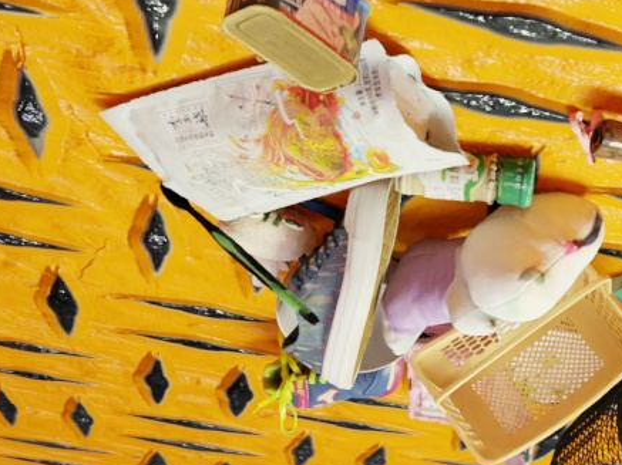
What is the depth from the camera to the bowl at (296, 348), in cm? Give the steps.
Opposite edges: (318, 247), (318, 374)
Real size parallel to the image plane ≈ 11.9 cm
Size in the image = 374 - 247 = 127 px
Focal length ≈ 1310 px
Depth = focal length · real size / size in the image = 1310 · 11.9 / 127 = 122.7 cm
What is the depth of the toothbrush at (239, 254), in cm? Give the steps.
Opposite edges: (160, 186), (317, 323)
Real size parallel to the image plane ≈ 17.8 cm
Size in the image = √((317 - 160)² + (323 - 186)²) = 208 px
Depth = focal length · real size / size in the image = 1310 · 17.8 / 208 = 112.1 cm
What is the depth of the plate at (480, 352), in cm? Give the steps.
Opposite edges: (418, 381), (590, 297)
Real size parallel to the image plane ≈ 20.0 cm
Size in the image = √((590 - 418)² + (381 - 297)²) = 191 px
Depth = focal length · real size / size in the image = 1310 · 20.0 / 191 = 137.2 cm
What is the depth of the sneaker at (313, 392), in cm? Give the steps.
Opposite edges: (261, 377), (397, 389)
Real size parallel to the image plane ≈ 14.1 cm
Size in the image = √((397 - 261)² + (389 - 377)²) = 137 px
Depth = focal length · real size / size in the image = 1310 · 14.1 / 137 = 134.8 cm
